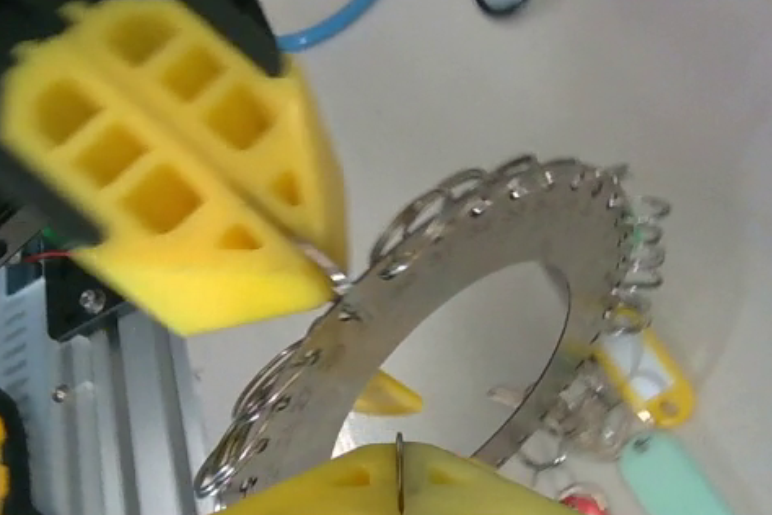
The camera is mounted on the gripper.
Prompt: Express the green tag's location in a fingertip-centered frame whose axes match the camera (x right, y down, z forward). Units: centimetres.
Response: (9.7, 5.4, 11.6)

